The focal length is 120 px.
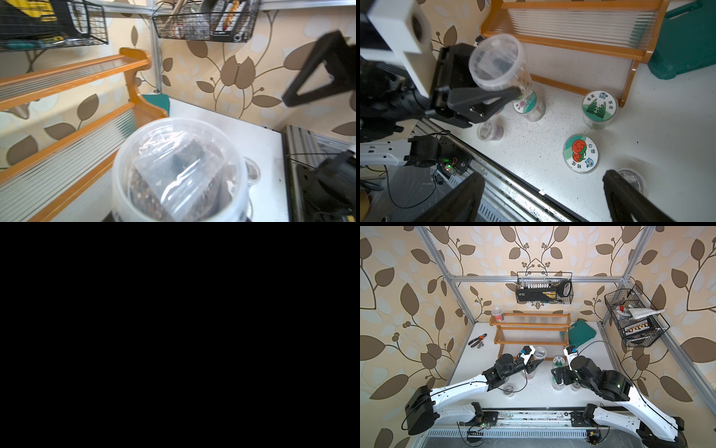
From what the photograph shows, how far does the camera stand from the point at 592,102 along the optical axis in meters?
0.317

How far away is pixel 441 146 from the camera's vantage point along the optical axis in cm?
44.7

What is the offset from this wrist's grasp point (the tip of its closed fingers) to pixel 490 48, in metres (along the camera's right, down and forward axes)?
(-0.063, -0.120, 0.060)

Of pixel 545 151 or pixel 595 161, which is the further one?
pixel 545 151

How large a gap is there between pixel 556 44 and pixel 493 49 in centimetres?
20.7

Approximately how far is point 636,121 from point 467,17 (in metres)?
0.927

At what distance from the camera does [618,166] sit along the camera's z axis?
12.95 inches

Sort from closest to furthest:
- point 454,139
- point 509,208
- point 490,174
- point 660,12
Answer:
point 660,12 → point 509,208 → point 490,174 → point 454,139

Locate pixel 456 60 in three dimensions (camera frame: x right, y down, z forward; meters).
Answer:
(-0.119, -0.063, 0.176)

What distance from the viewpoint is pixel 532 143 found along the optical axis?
41.9 cm

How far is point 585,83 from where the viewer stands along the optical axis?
43.2cm

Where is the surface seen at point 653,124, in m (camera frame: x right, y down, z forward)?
(0.304, 0.040, 0.335)

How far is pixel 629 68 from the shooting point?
40.2 centimetres

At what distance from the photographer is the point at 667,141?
0.314m

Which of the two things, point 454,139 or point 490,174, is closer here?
point 490,174

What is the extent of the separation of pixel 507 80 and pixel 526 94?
1.70 inches

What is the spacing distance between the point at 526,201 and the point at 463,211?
348 millimetres

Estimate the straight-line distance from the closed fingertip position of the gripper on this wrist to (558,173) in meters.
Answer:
0.304

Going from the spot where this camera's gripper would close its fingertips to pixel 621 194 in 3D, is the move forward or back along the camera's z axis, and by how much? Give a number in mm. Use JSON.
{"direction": "back", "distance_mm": 21}

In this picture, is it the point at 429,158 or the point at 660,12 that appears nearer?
the point at 660,12

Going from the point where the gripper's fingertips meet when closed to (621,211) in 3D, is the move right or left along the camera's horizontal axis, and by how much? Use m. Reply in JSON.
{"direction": "right", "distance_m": 0.050}

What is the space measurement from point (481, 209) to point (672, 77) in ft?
2.220

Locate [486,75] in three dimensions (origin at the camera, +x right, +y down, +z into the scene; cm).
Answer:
(-6.5, -3.7, 15.0)

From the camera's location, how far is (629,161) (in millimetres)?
324

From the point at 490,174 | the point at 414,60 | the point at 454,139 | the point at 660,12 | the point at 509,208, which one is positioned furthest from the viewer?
the point at 454,139

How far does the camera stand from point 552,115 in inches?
16.96

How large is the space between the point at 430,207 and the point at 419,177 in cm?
13.7
